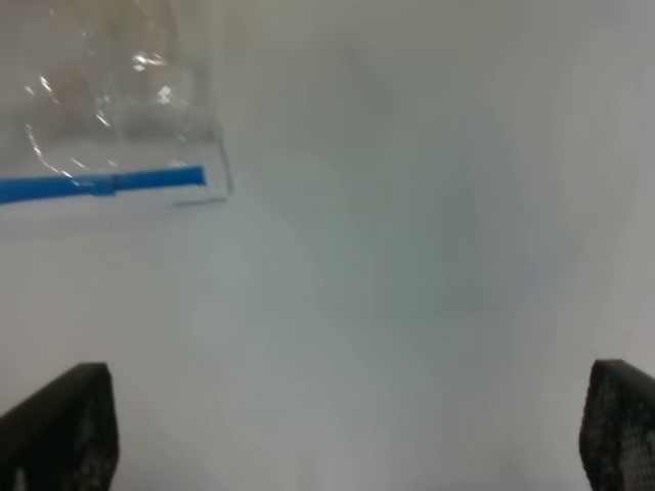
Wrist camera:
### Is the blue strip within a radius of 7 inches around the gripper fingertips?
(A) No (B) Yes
A

